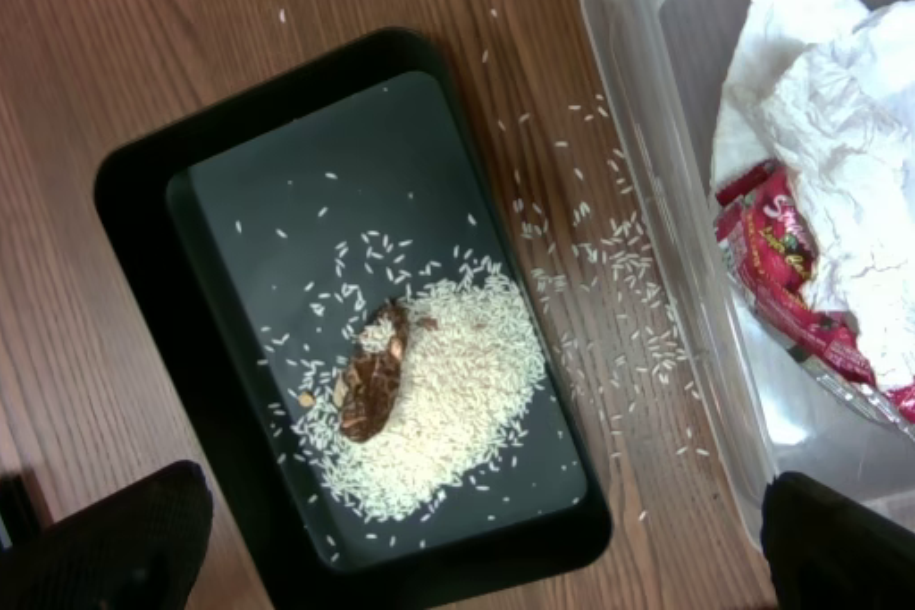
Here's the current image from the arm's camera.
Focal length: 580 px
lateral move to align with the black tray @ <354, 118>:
2.7 inches left
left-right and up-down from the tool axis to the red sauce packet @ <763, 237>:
4.9 inches right; 0.8 inches down
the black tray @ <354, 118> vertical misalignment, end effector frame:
0.8 inches up
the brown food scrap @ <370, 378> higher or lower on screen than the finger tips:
higher
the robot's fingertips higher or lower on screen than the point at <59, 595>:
higher
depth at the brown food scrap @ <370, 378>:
11.6 inches
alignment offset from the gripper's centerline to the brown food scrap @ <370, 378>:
2.4 inches left; 3.8 inches down
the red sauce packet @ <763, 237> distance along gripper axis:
6.9 inches
